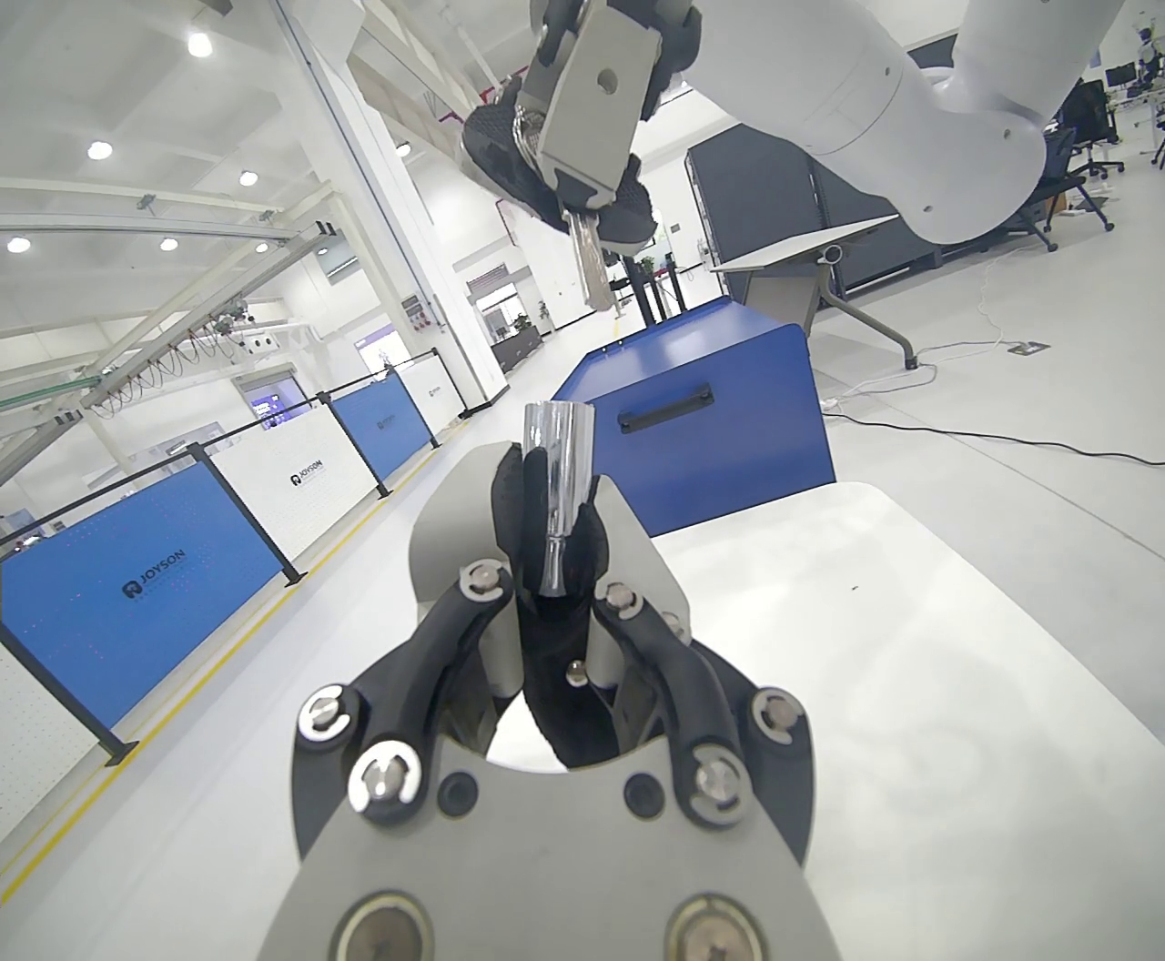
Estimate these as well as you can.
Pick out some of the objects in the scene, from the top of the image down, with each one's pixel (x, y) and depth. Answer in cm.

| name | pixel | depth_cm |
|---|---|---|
| dark gray partition | [938, 53] | 270.4 |
| dark gray partition | [754, 190] | 344.7 |
| dark gray partition | [894, 247] | 329.4 |
| white folding table | [798, 296] | 216.3 |
| dark gray partition | [509, 351] | 783.6 |
| white barrier panel | [435, 396] | 597.6 |
| blue metal cabinet | [708, 411] | 63.0 |
| blue barrier panel | [380, 417] | 479.9 |
| white barrier panel | [298, 477] | 359.4 |
| blue barrier panel | [110, 603] | 219.7 |
| white folding table | [981, 795] | 24.0 |

